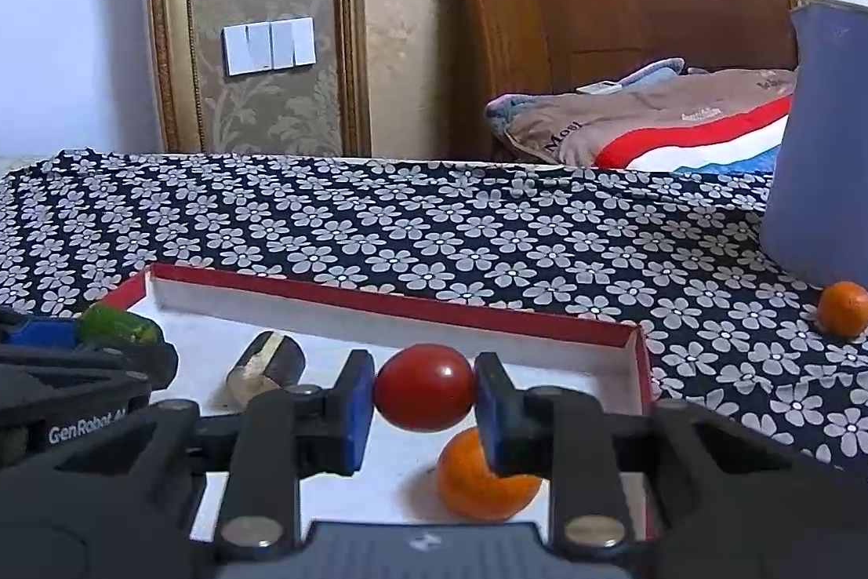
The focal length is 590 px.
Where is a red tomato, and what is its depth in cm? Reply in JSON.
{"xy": [425, 388], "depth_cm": 12.9}
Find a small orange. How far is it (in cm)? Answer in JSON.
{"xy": [843, 311], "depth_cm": 32.8}
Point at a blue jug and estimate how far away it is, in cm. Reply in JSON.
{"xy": [852, 211], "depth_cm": 37.3}
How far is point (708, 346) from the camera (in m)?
0.342
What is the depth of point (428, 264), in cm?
45.1
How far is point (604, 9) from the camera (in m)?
1.402
